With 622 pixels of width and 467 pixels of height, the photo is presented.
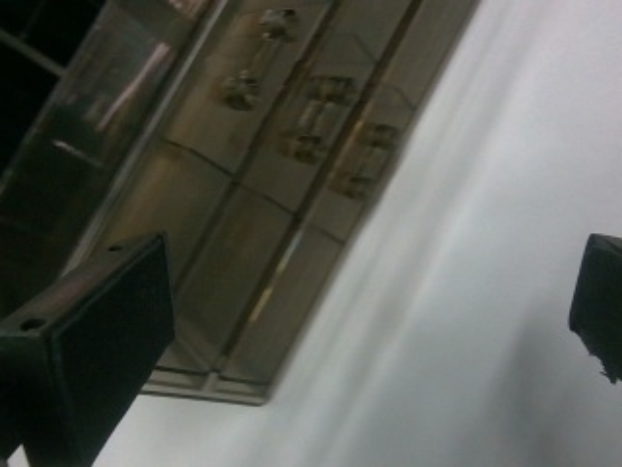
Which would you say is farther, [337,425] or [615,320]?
[337,425]

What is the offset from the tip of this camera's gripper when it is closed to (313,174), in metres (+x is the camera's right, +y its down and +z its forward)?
(-0.014, -0.031, 0.057)

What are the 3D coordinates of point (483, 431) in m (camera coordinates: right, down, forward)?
(0.057, 0.066, 0.137)

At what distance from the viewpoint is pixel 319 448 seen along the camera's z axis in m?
0.17

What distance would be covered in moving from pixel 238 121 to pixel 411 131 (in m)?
0.09

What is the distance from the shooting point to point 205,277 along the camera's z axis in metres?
0.15

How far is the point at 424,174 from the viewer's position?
0.19 m

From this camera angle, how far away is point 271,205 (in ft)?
0.53

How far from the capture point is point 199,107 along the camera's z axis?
13.3 centimetres

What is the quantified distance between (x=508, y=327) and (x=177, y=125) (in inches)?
5.03

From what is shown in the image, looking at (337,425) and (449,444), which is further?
(337,425)

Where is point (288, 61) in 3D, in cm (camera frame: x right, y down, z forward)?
(-0.7, -5.8, 14.3)

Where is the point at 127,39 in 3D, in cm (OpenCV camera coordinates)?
(-9.3, -9.9, 21.9)

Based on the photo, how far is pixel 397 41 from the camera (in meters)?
0.18

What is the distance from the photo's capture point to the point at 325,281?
0.19 metres

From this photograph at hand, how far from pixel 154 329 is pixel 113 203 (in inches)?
2.00

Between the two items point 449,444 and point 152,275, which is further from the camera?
point 449,444

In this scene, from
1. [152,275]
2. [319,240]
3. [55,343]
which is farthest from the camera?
[319,240]

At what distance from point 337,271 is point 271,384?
0.195 feet

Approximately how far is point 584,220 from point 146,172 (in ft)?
0.47

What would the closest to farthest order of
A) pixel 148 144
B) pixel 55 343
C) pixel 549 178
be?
pixel 55 343, pixel 148 144, pixel 549 178

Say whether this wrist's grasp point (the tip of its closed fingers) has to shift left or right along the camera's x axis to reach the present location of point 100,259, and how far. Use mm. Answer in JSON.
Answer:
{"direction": "left", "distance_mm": 54}

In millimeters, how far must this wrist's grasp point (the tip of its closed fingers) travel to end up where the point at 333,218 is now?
73

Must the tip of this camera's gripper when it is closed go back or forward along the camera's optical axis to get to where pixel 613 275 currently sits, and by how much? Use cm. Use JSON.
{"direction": "back", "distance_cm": 3.7}

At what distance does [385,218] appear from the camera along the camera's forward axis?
0.19 m

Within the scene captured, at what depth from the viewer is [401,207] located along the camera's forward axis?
0.618ft

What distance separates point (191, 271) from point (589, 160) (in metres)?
0.15
